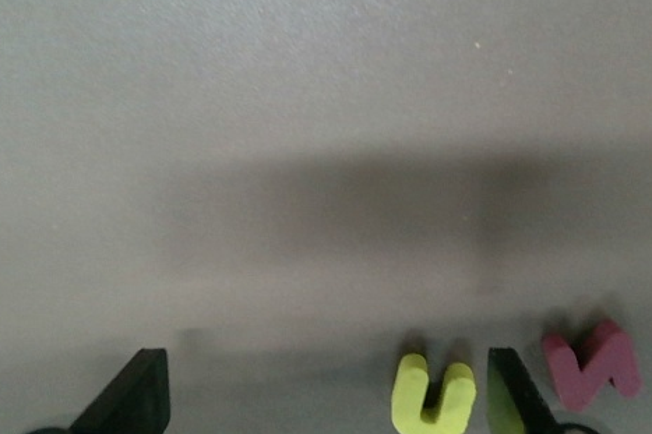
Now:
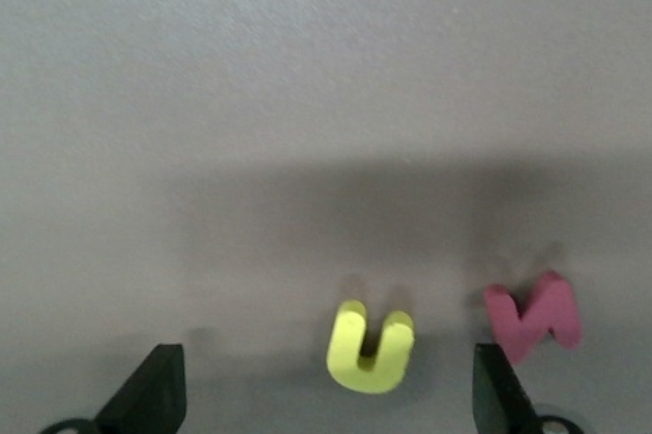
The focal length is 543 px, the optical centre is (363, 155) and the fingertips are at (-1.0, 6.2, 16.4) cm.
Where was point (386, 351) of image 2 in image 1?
[449, 403]
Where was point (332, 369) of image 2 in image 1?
[396, 420]
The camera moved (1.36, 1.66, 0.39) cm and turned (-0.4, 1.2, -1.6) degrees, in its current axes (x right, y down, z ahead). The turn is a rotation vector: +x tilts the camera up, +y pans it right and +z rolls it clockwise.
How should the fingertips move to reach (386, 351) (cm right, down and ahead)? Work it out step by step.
Same point in image 1: (449, 403)
Lens distortion: small
With the camera's turn undone = (449, 403) rotated by (0.4, -1.2, 1.6) degrees = (430, 400)
Shift in y = 400 - 351 = 49 px
Pixels from centre = 400 - 155 = 245 px
Depth = (focal length * move down - pixels from centre * move ahead) / shift = (543 * 1.66 - 245 * 0.39) / 49 = (901.38 - 95.55) / 49 = 805.83 / 49 = 16.4 cm
Right of the camera = (x - centre x) * depth / focal length = (386 - 363) * 16.4 / 543 = 0.7 cm
Down from the camera = (y - centre y) * depth / focal length = (351 - 155) * 16.4 / 543 = 5.9 cm
From the fingertips = (right, down, depth) - fingertips = (0.7, 5.9, 16.4) - (-1.0, 6.2, 16.4) = (1.7, -0.3, 0.0) cm
Between the fingers? yes
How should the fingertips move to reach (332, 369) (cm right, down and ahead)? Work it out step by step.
Same point in image 1: (396, 420)
Lens distortion: small
With the camera's turn undone = (396, 420) rotated by (0.4, -1.2, 1.6) degrees = (377, 416)
Shift in y = 416 - 369 = 47 px
Pixels from centre = 416 - 155 = 261 px
Depth = (focal length * move down - pixels from centre * move ahead) / shift = (543 * 1.66 - 261 * 0.39) / 47 = (901.38 - 101.79) / 47 = 799.59 / 47 = 17.0 cm
Right of the camera = (x - centre x) * depth / focal length = (332 - 363) * 17.0 / 543 = -1.0 cm
Down from the camera = (y - centre y) * depth / focal length = (369 - 155) * 17.0 / 543 = 6.7 cm
From the fingertips = (right, down, depth) - fingertips = (-1.0, 6.7, 17.0) - (-1.0, 6.2, 16.4) = (0.0, 0.5, 0.6) cm
Between the fingers? maybe
